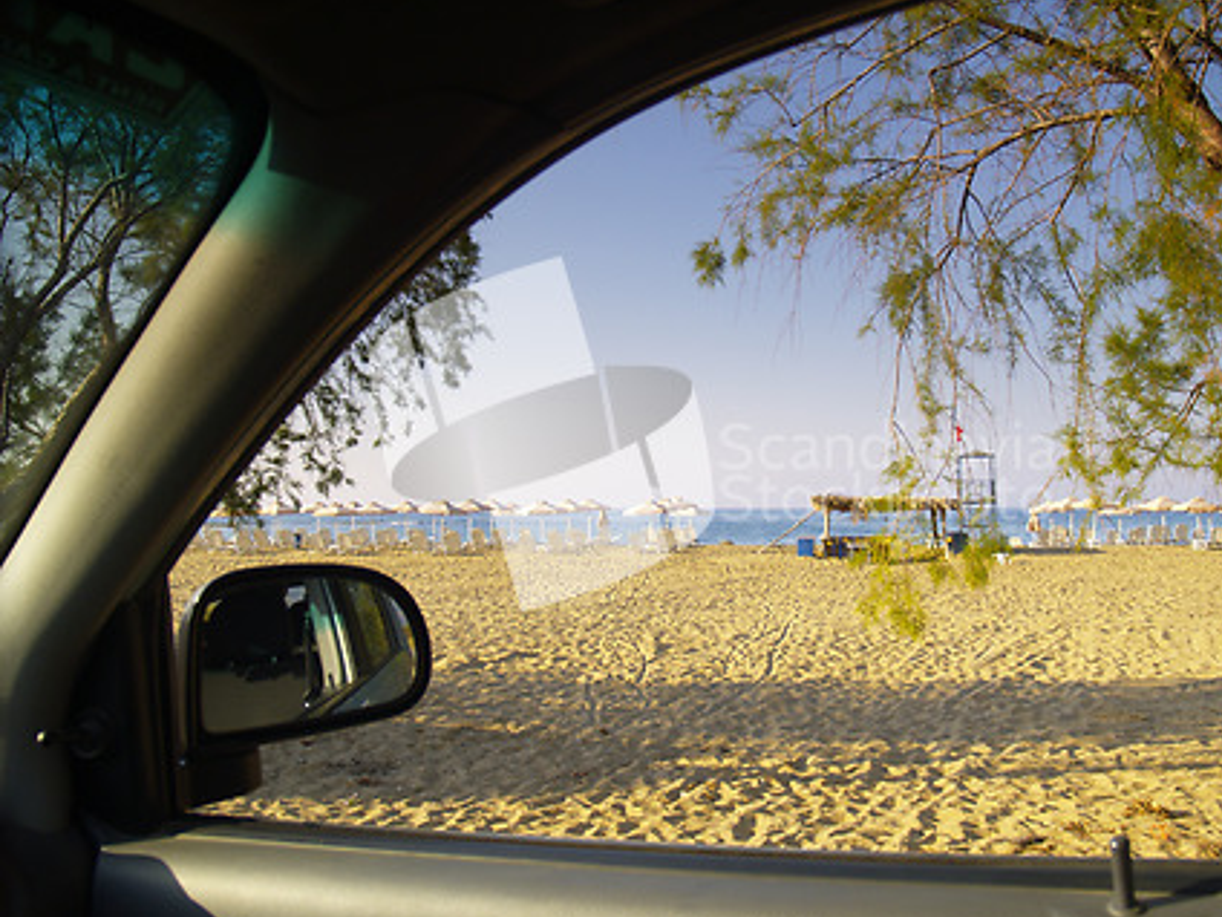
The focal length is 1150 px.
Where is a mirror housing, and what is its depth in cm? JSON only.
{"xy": [292, 661], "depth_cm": 95.1}
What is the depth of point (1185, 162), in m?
1.394
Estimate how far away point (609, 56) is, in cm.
88.5
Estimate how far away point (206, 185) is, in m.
0.901
